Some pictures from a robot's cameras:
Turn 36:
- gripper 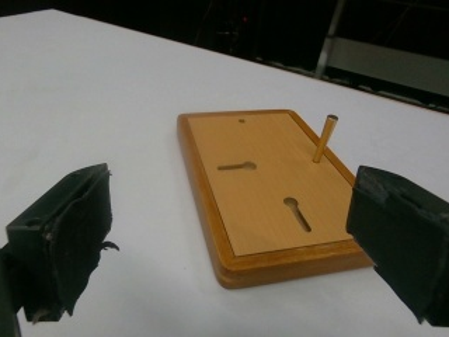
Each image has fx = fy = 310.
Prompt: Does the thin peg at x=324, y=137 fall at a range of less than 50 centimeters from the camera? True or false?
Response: True.

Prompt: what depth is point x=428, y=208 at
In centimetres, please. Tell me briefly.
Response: Approximately 7.0 centimeters.

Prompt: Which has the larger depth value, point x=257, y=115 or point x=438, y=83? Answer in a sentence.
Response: It's point x=438, y=83.

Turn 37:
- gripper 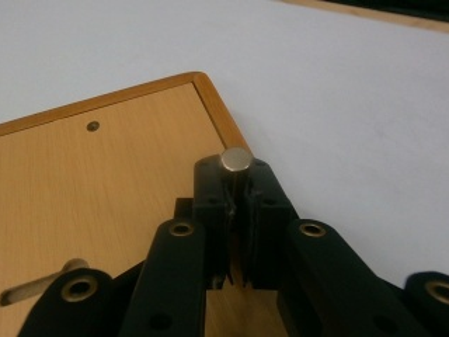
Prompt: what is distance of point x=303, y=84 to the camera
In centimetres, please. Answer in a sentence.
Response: It's 20.6 centimeters away.

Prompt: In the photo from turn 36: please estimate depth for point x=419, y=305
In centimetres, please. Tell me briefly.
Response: Depth: 7.0 centimeters.

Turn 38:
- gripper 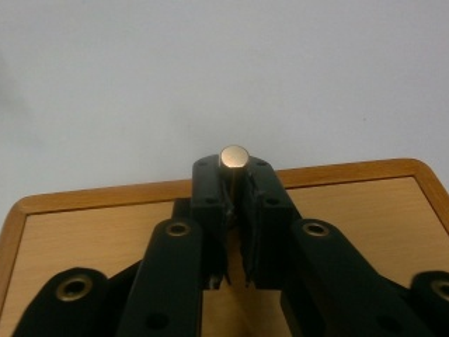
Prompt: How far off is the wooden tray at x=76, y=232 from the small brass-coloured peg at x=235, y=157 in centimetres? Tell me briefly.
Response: Straight line: 5.5 centimeters.

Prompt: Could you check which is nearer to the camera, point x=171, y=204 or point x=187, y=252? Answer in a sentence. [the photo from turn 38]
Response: Point x=187, y=252 is the nearer one.

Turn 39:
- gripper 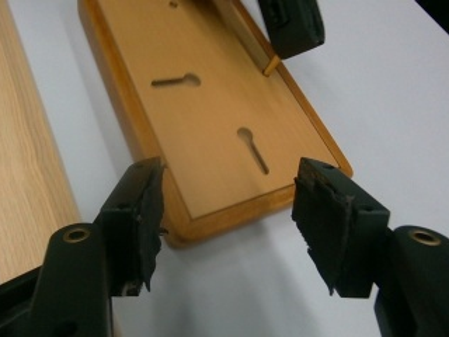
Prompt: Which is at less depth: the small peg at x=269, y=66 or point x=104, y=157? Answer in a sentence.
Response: I'd say point x=104, y=157.

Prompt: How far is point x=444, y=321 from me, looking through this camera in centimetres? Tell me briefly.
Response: 5.0 centimeters.

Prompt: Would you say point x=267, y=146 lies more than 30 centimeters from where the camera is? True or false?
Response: False.

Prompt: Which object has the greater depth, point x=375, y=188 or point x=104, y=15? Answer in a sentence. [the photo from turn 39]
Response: Point x=375, y=188 is more distant.

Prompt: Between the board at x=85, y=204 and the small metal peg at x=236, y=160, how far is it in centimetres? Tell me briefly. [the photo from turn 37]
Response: Roughly 5.3 centimeters.

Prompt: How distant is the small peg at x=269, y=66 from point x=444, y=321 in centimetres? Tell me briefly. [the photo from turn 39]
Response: Around 17.3 centimeters.

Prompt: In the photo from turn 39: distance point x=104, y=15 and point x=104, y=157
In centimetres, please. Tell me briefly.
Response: 8.7 centimeters

